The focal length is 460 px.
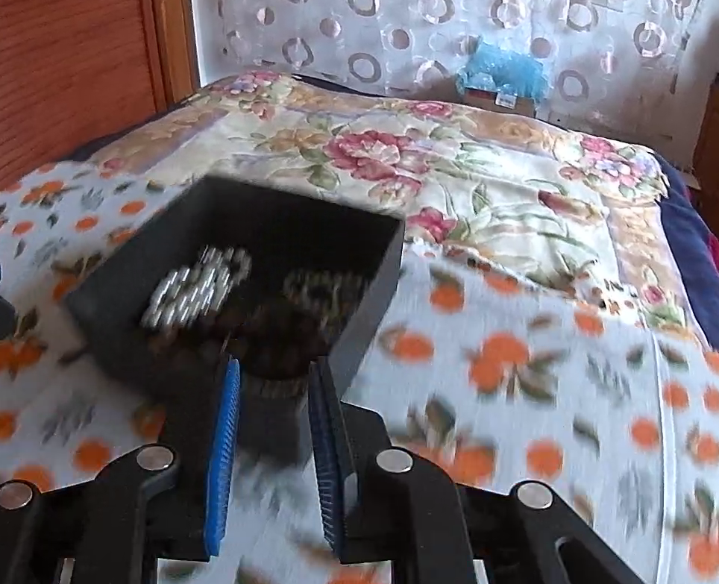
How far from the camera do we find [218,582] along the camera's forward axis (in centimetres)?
15.0

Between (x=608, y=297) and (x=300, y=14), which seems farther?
(x=300, y=14)

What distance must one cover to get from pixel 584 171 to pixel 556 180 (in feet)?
0.423

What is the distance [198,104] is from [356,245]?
1142mm

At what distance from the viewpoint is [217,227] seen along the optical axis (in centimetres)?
27.8

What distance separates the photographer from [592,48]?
154.0cm

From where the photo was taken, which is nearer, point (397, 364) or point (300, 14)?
point (397, 364)

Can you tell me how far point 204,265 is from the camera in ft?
0.865

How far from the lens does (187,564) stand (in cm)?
15.4

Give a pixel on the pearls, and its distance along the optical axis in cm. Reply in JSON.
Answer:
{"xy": [195, 286], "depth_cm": 24.4}

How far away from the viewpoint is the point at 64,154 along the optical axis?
922 millimetres

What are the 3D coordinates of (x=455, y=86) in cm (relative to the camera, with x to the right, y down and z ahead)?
(45.3, -88.7, 185.8)

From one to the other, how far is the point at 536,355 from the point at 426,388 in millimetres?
70

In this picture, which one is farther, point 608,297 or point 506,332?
point 608,297

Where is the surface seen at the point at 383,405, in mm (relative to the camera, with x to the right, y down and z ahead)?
(13, 55, 220)

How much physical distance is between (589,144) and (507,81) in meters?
0.700

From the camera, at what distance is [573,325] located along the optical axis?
0.261 metres

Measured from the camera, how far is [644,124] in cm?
162.6
